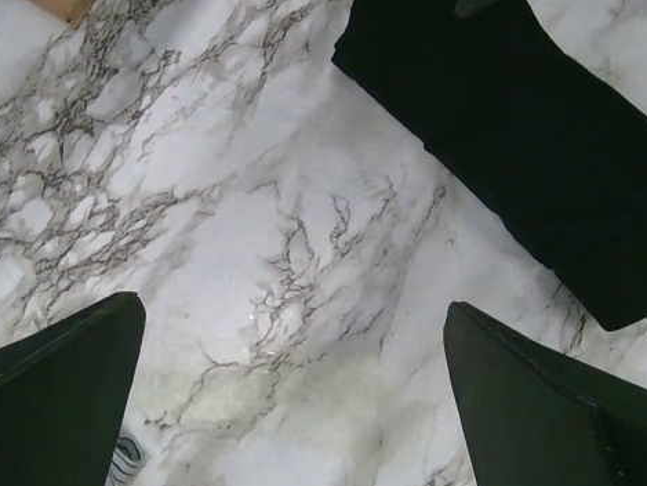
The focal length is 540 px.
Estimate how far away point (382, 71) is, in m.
0.293
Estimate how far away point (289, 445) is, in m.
0.301
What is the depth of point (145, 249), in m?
0.325
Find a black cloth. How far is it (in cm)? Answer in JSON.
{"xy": [586, 182], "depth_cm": 26.2}
